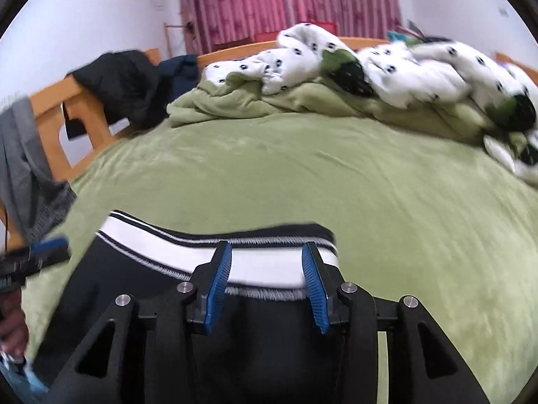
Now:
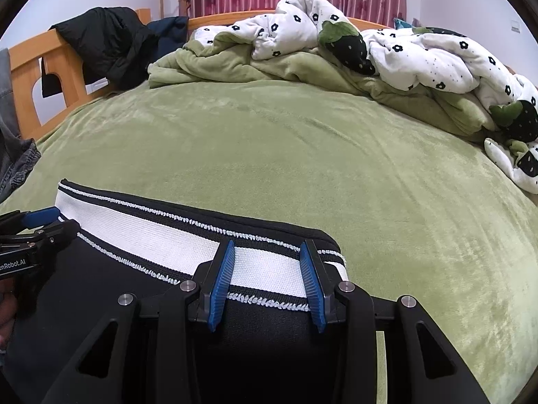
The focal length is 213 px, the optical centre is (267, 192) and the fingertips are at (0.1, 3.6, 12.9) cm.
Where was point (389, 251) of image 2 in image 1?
[383, 260]
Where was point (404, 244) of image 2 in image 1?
[396, 253]
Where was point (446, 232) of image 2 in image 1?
[437, 238]
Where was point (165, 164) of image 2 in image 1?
[202, 204]
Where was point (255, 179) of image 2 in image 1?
[277, 214]
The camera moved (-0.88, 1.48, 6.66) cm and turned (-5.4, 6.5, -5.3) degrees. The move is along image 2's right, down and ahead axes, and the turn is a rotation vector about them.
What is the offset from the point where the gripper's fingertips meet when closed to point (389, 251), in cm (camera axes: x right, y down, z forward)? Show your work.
Same point in image 1: (383, 260)
Lens distortion: large, but it mostly cancels out here
Without the rotation = (383, 260) rotated by (5.4, -6.5, 5.3) degrees = (346, 244)
Shift in x = 346 - 389 = -43 px
Pixels from centre = 346 - 267 = 79 px
Depth = (focal length * move right - pixels from centre * move ahead) / shift = (213 * (-0.88) - 79 * 6.66) / (-43) = (-187.44 - 526.14) / (-43) = -713.58 / (-43) = 16.6 cm
Right of the camera ≈ 11.2 cm
Down from the camera ≈ 5.4 cm
From the fingertips = (right, down, depth) - fingertips = (11.2, 5.4, 16.6) - (0.1, 3.6, 12.9) = (11.1, 1.8, 3.7) cm
Between the fingers? no
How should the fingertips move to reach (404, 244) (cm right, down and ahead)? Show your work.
Same point in image 1: (396, 253)
Lens distortion: large, but it mostly cancels out here
Without the rotation = (396, 253) rotated by (5.4, -6.5, 5.3) degrees = (358, 239)
Shift in x = 358 - 404 = -46 px
Pixels from centre = 358 - 267 = 91 px
Depth = (focal length * move right - pixels from centre * move ahead) / shift = (213 * (-0.88) - 91 * 6.66) / (-46) = (-187.44 - 606.06) / (-46) = -793.5 / (-46) = 17.2 cm
Right of the camera ≈ 13.4 cm
Down from the camera ≈ 5.1 cm
From the fingertips = (right, down, depth) - fingertips = (13.4, 5.1, 17.2) - (0.1, 3.6, 12.9) = (13.3, 1.5, 4.3) cm
Between the fingers? no
